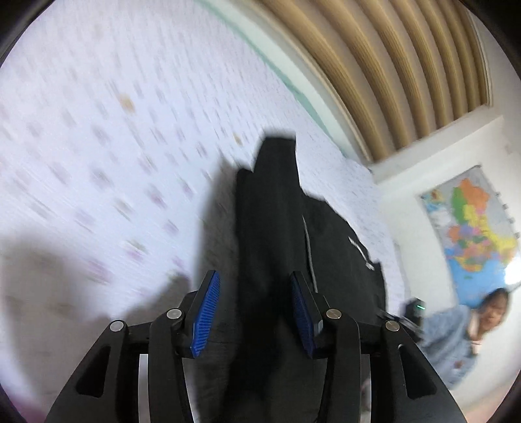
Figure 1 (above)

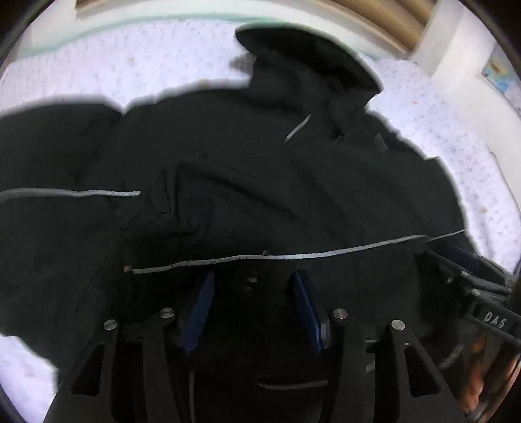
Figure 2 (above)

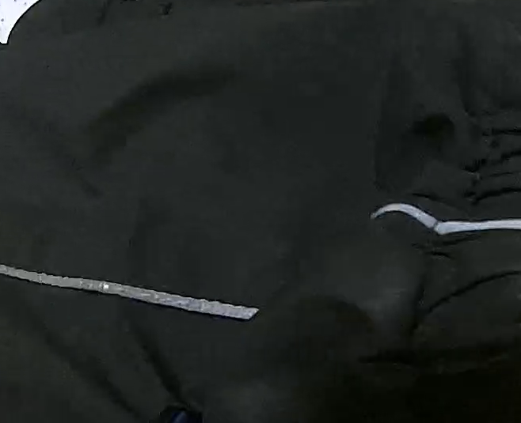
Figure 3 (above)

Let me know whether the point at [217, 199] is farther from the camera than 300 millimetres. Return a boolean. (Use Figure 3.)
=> false
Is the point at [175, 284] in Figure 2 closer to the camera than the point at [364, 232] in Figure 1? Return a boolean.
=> true
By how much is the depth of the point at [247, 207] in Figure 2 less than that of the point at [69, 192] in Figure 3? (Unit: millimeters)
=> 58 millimetres
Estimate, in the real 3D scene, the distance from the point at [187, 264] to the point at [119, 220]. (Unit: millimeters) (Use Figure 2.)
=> 66 millimetres
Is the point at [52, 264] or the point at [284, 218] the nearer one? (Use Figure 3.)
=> the point at [284, 218]
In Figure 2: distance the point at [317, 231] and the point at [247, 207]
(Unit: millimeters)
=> 55 millimetres
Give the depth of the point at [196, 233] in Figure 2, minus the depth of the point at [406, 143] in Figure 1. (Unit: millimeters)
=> -880 millimetres
